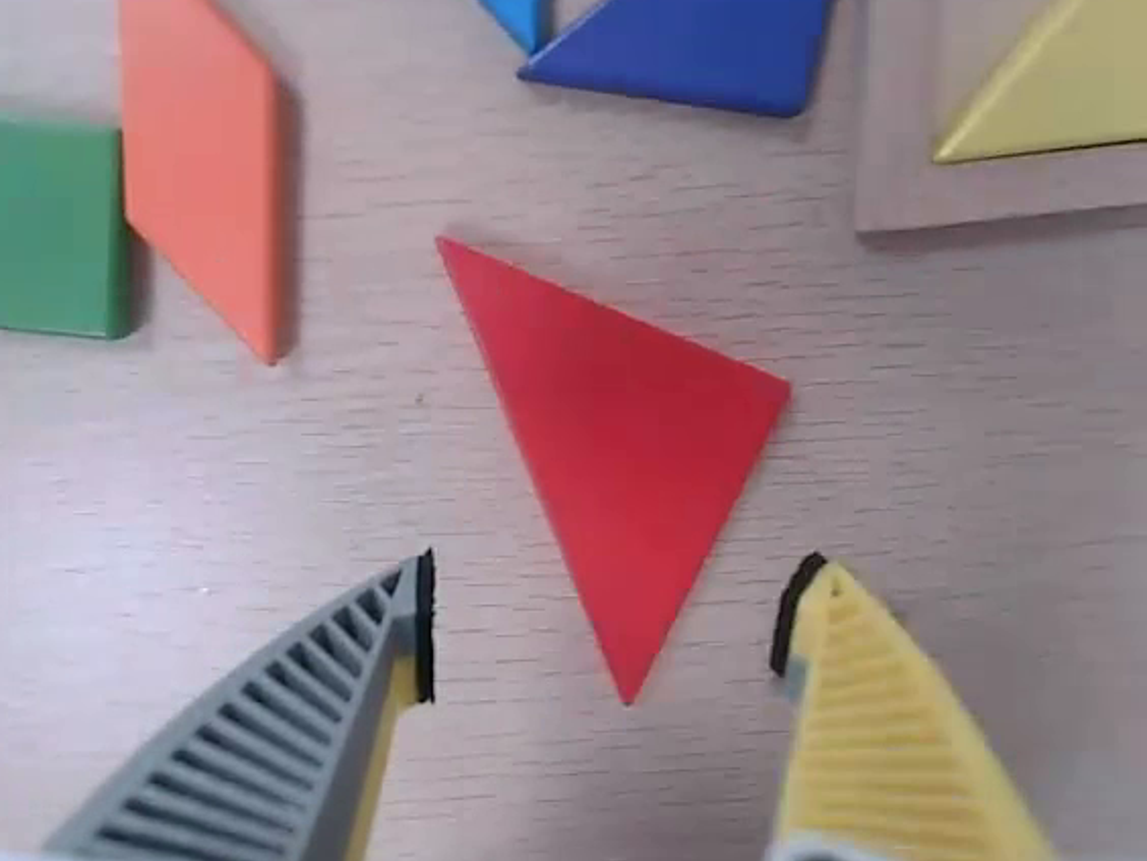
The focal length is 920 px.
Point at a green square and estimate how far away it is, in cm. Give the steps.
Location: (19, 220)
Edges: (27, 112), (27, 330)
Span in pixels = 330 - 112 = 218 px
Actual span: about 3.6 cm
Distance from the camera = focal length * actual span / span in pixels = 920 * 3.6 / 218 = 15.2 cm
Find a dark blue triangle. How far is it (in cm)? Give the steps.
Location: (702, 31)
Edges: (548, 43), (824, 43)
Span in pixels = 824 - 548 = 276 px
Actual span: about 4.4 cm
Distance from the camera = focal length * actual span / span in pixels = 920 * 4.4 / 276 = 14.7 cm
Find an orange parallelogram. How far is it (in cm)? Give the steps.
Location: (202, 153)
Edges: (125, 169), (295, 162)
Span in pixels = sqrt((295 - 125)^2 + (169 - 162)^2) = 170 px
Actual span: about 2.9 cm
Distance from the camera = focal length * actual span / span in pixels = 920 * 2.9 / 170 = 15.7 cm
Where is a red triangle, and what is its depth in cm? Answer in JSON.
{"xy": [631, 426], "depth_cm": 16.8}
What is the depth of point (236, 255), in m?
0.160
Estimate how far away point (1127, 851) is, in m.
0.196
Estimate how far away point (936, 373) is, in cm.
17.0
